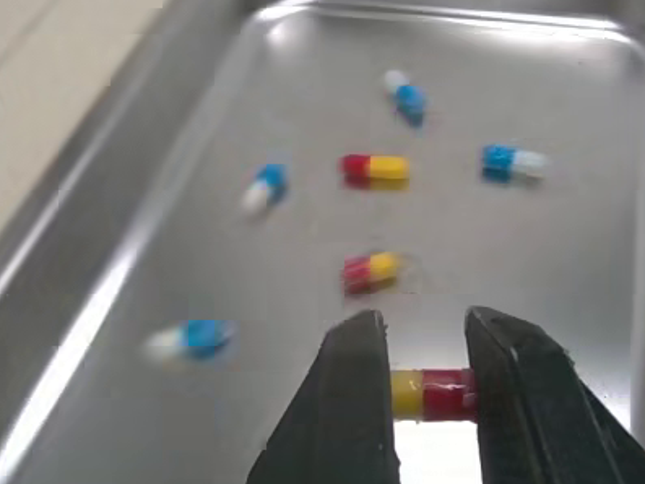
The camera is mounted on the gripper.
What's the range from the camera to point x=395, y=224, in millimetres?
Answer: 199
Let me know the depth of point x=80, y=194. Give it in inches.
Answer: 8.1
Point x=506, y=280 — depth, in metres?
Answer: 0.182
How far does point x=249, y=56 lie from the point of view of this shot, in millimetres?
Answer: 262
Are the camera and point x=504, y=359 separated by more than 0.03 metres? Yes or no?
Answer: Yes.
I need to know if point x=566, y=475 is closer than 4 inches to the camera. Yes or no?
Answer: Yes.
